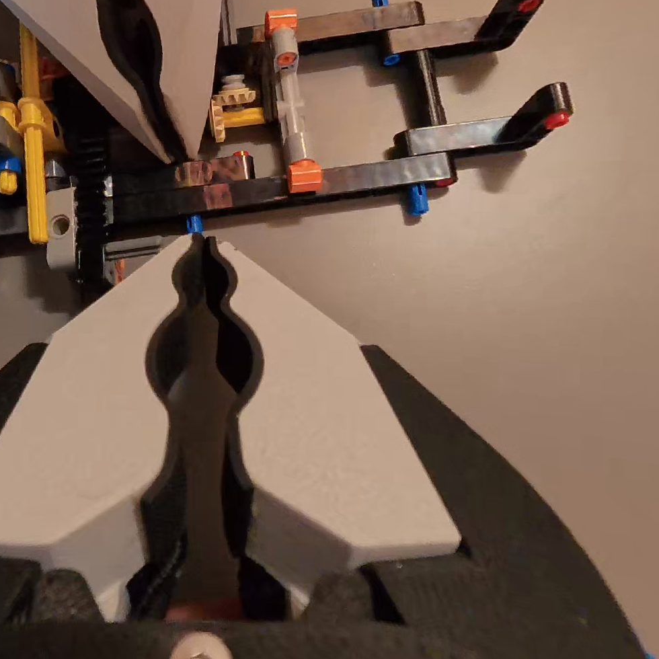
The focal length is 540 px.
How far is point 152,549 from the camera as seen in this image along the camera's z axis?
73 mm

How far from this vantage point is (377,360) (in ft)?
0.317

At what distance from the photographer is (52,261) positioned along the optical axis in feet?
0.422

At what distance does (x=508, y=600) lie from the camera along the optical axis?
67 mm

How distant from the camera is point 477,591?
67 millimetres

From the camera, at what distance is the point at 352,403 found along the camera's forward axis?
87 millimetres

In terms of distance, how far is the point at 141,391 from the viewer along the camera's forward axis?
0.080 metres

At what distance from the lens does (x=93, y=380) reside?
0.264 feet

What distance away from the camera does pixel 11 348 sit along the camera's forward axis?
14.1cm
